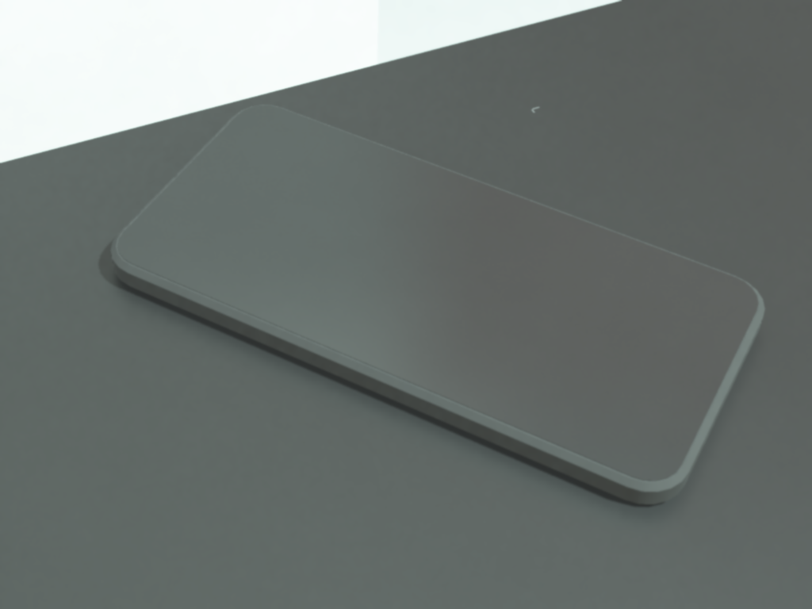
From where the picture was taken, the phone near <450, 297> is about 359mm away.
From the camera's viewpoint, the closer of the point at <398, 250> and the point at <224, 565> is the point at <224, 565>.
The estimated depth of the point at <218, 499> from the camera is 323mm.
Checking the point at <59, 93> against the point at <382, 291>, the farther from the camera turns out to be the point at <59, 93>.
